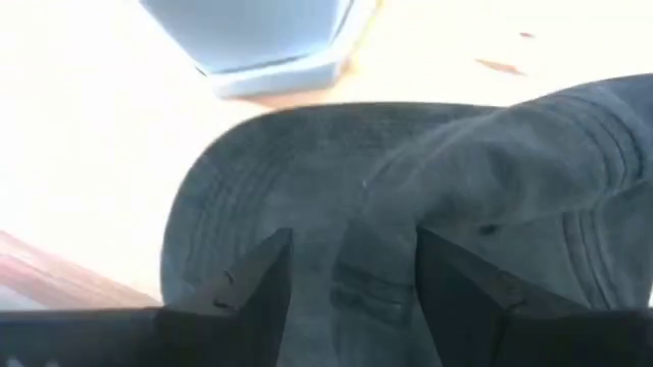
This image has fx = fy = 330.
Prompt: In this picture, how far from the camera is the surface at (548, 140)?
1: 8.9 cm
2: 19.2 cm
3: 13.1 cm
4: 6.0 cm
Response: 3

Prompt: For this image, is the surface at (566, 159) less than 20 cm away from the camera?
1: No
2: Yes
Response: 2

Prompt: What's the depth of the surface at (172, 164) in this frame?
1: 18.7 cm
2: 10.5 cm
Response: 1

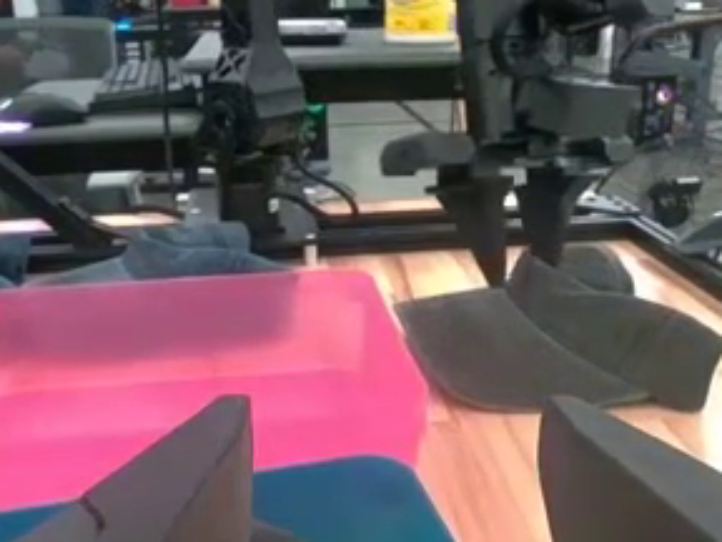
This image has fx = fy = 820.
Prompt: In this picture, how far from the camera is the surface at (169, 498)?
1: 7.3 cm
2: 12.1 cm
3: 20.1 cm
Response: 1

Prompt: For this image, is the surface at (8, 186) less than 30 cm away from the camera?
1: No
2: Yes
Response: 1

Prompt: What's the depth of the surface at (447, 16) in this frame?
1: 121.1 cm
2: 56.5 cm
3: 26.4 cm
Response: 1

